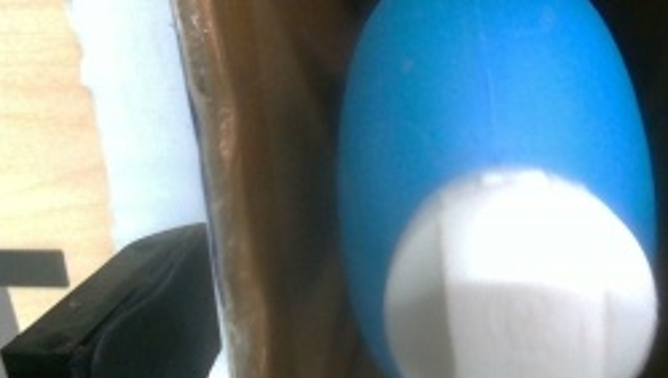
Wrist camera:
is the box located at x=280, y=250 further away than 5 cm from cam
Yes.
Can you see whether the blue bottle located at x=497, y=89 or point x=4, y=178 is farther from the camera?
Point x=4, y=178.
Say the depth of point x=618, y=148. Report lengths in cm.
7.7 cm.
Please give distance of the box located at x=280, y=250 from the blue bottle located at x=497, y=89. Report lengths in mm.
64 mm.
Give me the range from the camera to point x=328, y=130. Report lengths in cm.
17.6 cm.
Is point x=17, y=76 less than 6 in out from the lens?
No.
